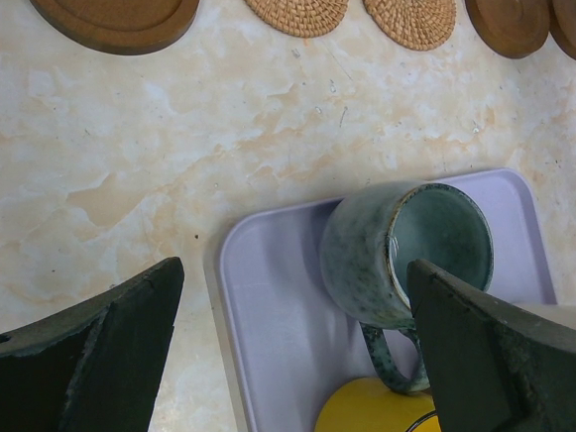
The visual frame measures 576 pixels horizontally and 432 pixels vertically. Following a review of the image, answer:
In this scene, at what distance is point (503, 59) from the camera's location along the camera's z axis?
39.1cm

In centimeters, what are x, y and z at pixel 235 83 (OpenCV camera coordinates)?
(-3.8, -9.4, 27.7)

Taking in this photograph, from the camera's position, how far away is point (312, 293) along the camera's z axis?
0.906 ft

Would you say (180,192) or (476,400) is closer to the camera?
(476,400)

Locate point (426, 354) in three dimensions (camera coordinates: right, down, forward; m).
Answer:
(0.046, 0.046, 0.126)

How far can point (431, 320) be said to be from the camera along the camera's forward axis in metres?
0.121

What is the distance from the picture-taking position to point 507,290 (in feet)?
1.142

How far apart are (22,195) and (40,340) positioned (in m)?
0.180

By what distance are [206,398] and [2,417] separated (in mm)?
199

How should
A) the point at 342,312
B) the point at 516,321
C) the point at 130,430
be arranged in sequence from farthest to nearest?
the point at 342,312
the point at 130,430
the point at 516,321

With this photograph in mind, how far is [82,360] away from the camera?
82 millimetres

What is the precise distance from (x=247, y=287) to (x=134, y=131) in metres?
0.125

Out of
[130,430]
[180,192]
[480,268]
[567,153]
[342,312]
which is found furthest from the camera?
[567,153]

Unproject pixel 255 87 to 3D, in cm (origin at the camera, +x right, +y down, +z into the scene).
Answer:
(-2.4, -9.3, 28.3)

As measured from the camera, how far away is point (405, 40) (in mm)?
339

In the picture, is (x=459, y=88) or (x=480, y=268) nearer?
(x=480, y=268)

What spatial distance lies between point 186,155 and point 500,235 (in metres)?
0.286

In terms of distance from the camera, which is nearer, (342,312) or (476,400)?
(476,400)

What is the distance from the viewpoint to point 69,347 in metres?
0.077

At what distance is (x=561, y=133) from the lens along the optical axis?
41.3cm

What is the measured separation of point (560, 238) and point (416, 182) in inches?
10.63

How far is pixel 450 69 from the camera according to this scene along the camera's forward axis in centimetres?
36.1

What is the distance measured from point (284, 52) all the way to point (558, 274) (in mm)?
343
